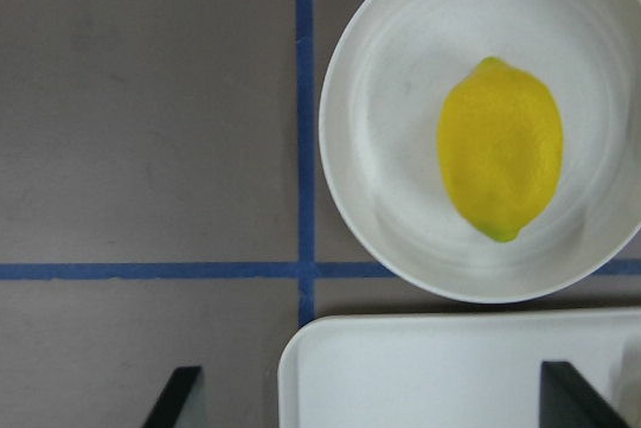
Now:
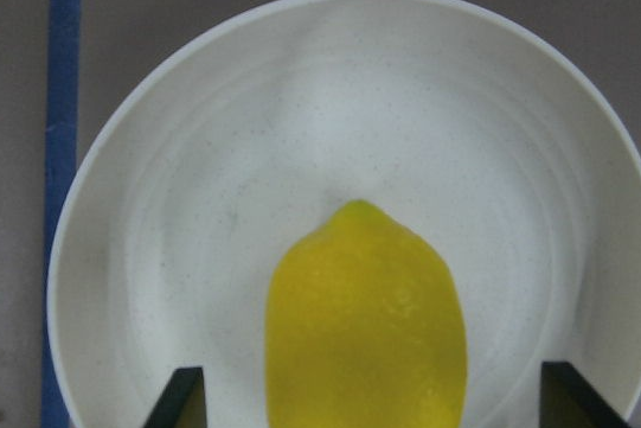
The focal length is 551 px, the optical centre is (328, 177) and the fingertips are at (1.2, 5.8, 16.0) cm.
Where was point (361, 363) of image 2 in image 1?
[504, 134]
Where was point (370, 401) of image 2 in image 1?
[511, 152]
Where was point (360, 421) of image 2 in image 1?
[506, 163]
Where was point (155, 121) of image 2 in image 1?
[366, 27]
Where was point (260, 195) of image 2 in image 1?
[423, 70]
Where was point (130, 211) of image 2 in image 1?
[351, 84]
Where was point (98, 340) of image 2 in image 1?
[339, 161]
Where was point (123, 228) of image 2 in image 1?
[347, 94]
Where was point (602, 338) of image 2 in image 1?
out of view
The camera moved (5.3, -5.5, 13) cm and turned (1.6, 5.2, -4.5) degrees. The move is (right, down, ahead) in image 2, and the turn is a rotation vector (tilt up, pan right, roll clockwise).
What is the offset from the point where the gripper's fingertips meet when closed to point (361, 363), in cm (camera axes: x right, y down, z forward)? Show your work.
Match in image 1: (504, 134)
Lens distortion: small
With the camera's turn undone = (504, 134) rotated by (-1.6, -5.2, 4.5) degrees = (452, 162)
Disparity in y = 162 - 363 = -201 px
Pixels from centre = 162 - 177 = -15 px
Depth = (focal length * move down - pixels from centre * move ahead) / disparity = (551 * (-5.5) - (-15) * 13) / (-201) = (-3030.5 - (-195)) / (-201) = -2835.5 / (-201) = 14.1 cm
Right of the camera = (x - centre x) * depth / focal length = (361 - 328) * 14.1 / 551 = 0.8 cm
Down from the camera = (y - centre y) * depth / focal length = (363 - 177) * 14.1 / 551 = 4.8 cm
From the fingertips = (right, down, depth) - fingertips = (0.8, 4.8, 14.1) - (1.2, 5.8, 16.0) = (-0.4, -1.0, -1.9) cm
Between the fingers? maybe
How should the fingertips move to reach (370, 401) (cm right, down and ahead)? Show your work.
Match in image 1: (511, 152)
Lens distortion: small
With the camera's turn undone = (511, 152) rotated by (-1.6, -5.2, 4.5) degrees = (458, 180)
Disparity in y = 180 - 401 = -221 px
Pixels from centre = 180 - 177 = 3 px
Depth = (focal length * move down - pixels from centre * move ahead) / disparity = (551 * (-5.5) - 3 * 13) / (-221) = (-3030.5 - 39) / (-221) = -3069.5 / (-221) = 13.9 cm
Right of the camera = (x - centre x) * depth / focal length = (370 - 328) * 13.9 / 551 = 1.1 cm
Down from the camera = (y - centre y) * depth / focal length = (401 - 177) * 13.9 / 551 = 5.7 cm
From the fingertips = (right, down, depth) - fingertips = (1.1, 5.7, 13.9) - (1.2, 5.8, 16.0) = (-0.1, -0.1, -2.1) cm
Between the fingers? yes
